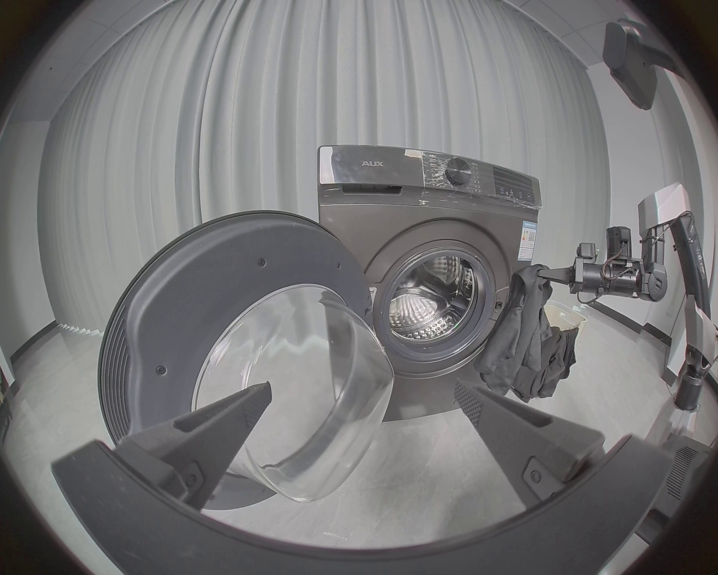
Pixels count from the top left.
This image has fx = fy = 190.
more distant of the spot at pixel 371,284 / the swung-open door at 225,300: the spot at pixel 371,284
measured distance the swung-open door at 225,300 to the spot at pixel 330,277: 15 centimetres
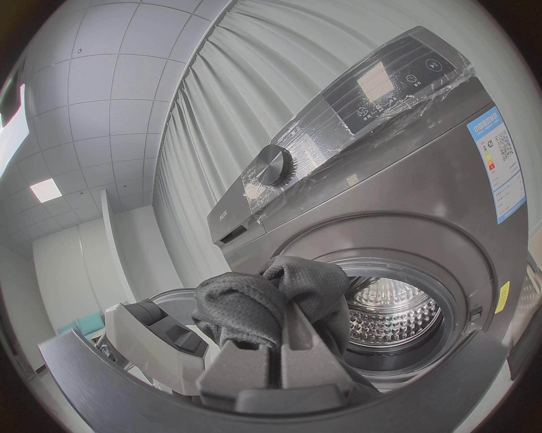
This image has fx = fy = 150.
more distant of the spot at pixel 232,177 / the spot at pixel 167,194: the spot at pixel 167,194
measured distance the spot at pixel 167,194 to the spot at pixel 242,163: 220 centimetres
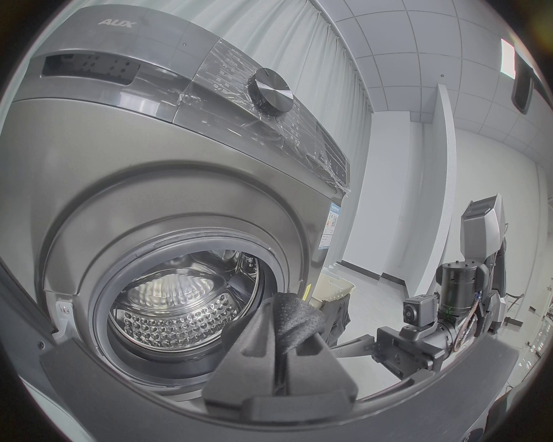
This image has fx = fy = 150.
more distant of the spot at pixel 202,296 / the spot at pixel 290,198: the spot at pixel 202,296
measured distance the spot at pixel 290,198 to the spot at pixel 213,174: 12 centimetres
